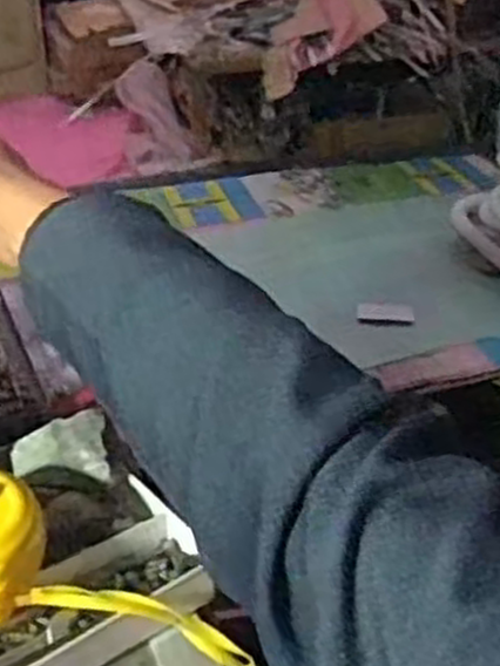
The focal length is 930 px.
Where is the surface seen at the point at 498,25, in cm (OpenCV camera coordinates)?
(59.6, -74.0, 217.1)

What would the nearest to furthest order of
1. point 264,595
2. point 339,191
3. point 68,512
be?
point 264,595 < point 68,512 < point 339,191

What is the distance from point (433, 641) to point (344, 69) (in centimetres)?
198.5

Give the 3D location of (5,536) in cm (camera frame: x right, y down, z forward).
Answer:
(-10.4, 8.8, 42.0)

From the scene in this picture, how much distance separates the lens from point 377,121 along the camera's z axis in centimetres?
214.7

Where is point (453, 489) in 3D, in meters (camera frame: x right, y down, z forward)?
(0.070, 0.054, 0.317)

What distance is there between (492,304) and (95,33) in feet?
4.481

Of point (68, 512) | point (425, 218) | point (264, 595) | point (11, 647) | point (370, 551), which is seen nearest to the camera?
point (370, 551)

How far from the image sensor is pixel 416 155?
7.096ft

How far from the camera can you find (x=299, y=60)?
1.996m

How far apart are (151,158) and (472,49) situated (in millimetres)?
809

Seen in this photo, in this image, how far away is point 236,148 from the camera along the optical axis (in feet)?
6.986

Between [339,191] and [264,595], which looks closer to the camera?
[264,595]

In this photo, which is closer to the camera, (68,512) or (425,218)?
(68,512)

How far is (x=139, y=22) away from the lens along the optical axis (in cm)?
231.3

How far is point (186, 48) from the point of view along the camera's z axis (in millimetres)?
2103

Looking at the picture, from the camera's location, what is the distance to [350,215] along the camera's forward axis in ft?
5.773

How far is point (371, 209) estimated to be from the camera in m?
1.755

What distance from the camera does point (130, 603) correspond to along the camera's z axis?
427mm

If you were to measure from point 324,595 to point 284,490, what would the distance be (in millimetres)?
50

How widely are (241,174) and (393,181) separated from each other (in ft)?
1.132

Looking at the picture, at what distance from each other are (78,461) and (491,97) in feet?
6.475

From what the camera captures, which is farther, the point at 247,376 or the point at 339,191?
the point at 339,191
